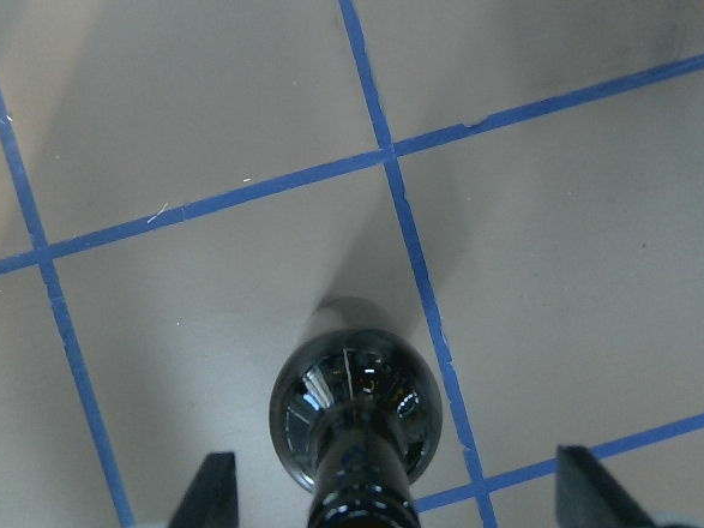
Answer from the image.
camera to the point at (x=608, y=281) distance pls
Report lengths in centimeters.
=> About 37.9 centimeters.
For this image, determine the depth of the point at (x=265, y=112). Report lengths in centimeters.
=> I'd estimate 36.9 centimeters.
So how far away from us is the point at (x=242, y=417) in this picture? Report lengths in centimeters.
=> Maybe 38.2 centimeters.
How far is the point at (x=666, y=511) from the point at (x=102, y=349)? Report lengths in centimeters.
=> Just about 40.8 centimeters.
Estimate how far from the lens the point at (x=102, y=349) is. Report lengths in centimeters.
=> Looks like 37.8 centimeters.
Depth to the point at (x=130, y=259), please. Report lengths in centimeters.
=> Roughly 37.4 centimeters from the viewpoint.
